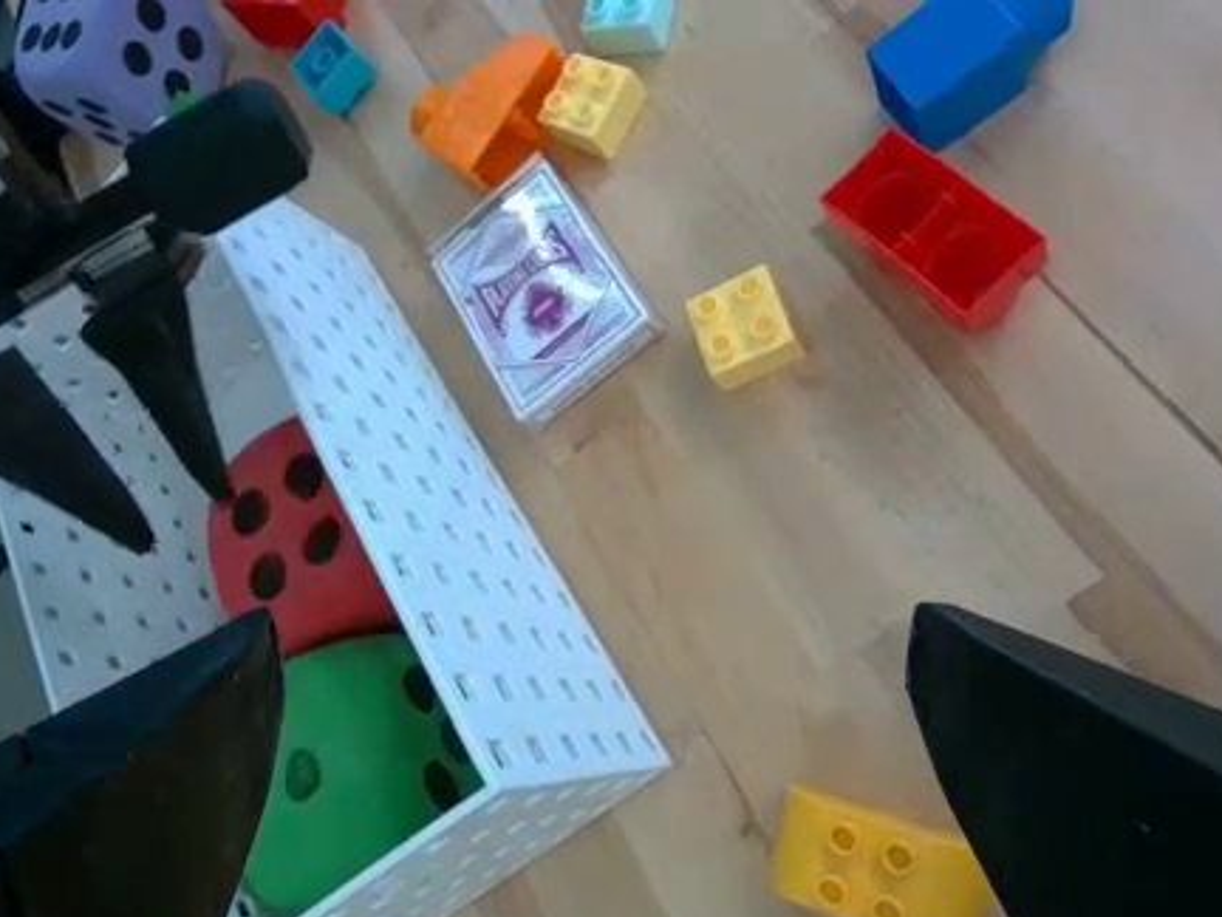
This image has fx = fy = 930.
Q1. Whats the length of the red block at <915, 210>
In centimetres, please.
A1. Roughly 6.5 centimetres

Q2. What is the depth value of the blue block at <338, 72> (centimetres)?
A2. Roughly 45.2 centimetres

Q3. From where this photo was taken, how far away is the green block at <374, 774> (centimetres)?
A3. Roughly 29.2 centimetres

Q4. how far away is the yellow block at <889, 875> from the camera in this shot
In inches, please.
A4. Roughly 10.6 inches

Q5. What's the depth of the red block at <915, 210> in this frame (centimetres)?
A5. Roughly 28.5 centimetres

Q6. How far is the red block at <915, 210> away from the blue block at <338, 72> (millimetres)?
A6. Roughly 298 millimetres

